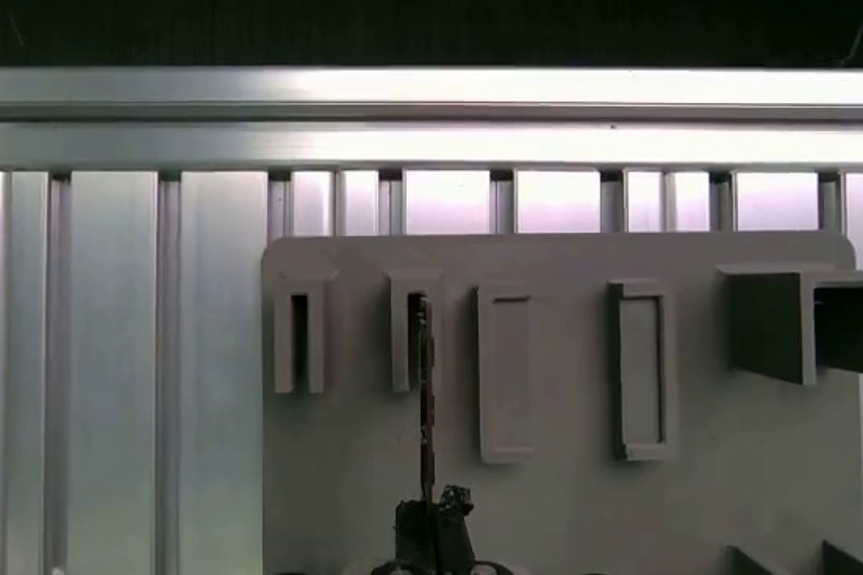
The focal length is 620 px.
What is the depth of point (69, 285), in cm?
22.0
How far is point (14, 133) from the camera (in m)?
0.220
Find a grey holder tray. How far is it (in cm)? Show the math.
Pixel: (630, 438)
Opposite edges: (264, 432), (859, 432)
Size in pixels = 859 - 264 = 595 px
Physical size ≈ 20.7 cm
Distance from the camera = focal length × physical size / size in pixels = 620 × 20.7 / 595 = 21.6 cm
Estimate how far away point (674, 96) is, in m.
0.221
